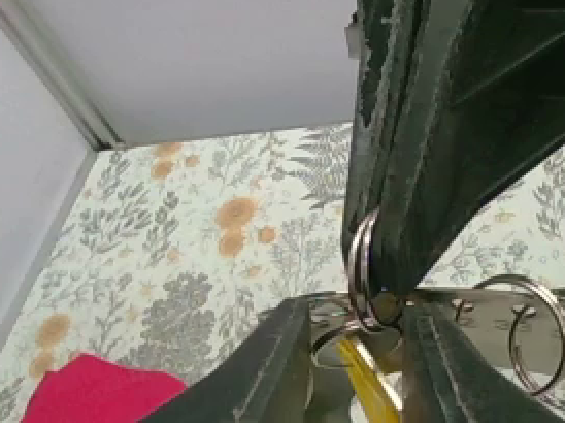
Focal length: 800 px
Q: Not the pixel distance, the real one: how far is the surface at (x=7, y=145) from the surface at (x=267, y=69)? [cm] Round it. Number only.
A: 30
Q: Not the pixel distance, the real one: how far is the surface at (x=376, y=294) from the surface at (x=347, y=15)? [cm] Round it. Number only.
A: 73
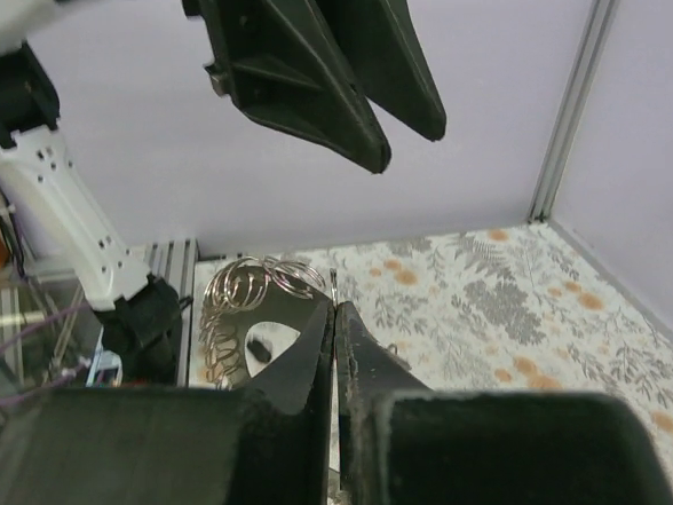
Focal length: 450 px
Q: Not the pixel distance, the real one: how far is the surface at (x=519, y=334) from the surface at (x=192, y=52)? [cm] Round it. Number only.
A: 65
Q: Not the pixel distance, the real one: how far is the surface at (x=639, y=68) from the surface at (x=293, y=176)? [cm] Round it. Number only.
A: 59
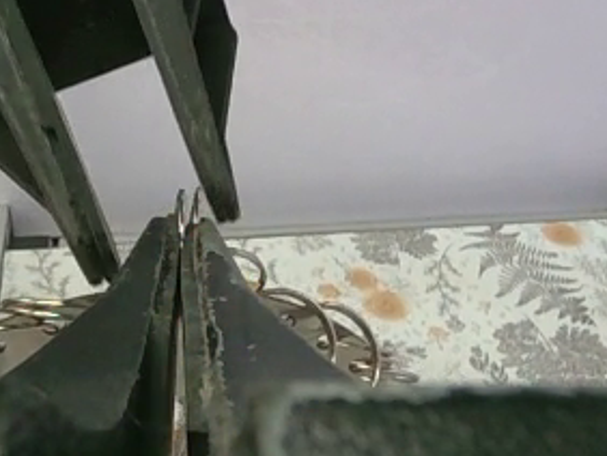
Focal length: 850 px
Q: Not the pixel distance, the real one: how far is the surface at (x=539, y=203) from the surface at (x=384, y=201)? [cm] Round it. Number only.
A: 19
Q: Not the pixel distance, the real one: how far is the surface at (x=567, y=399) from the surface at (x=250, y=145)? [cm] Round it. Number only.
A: 87
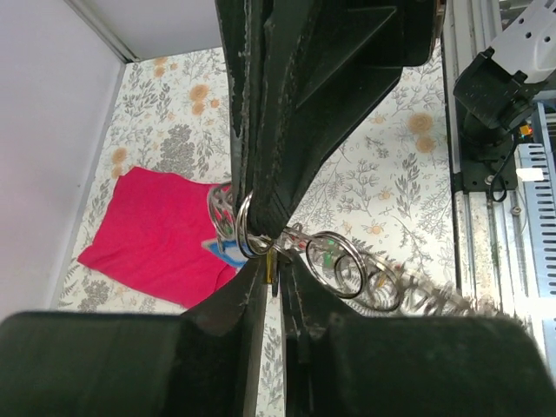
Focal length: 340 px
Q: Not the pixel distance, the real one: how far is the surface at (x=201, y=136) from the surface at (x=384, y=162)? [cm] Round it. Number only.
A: 36
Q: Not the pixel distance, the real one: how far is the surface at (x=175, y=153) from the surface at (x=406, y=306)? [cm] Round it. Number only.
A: 51
